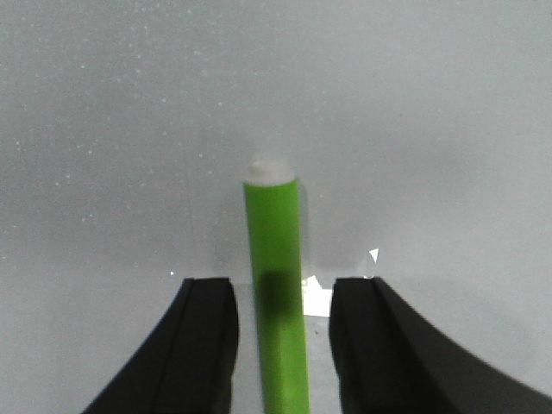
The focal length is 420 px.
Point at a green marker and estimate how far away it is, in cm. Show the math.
Pixel: (279, 285)
Endpoints: (253, 289), (301, 285)
Size in the image = √((301 - 253)² + (289 - 285)²) = 48 px
Real size ≈ 1.5 cm
Depth = focal length · real size / size in the image = 420 · 1.5 / 48 = 13.1 cm
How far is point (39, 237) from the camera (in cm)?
13.5
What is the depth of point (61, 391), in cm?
14.8
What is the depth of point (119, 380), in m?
0.075
